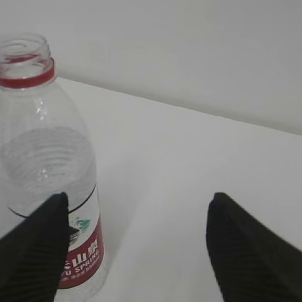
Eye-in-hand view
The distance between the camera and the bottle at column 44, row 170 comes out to 7.1 in.
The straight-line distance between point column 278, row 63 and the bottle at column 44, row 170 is 14.2 in.
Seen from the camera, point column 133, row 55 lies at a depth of 19.1 in.
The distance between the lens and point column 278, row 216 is 13.8 in.
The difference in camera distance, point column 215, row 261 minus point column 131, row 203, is -9.7 in.
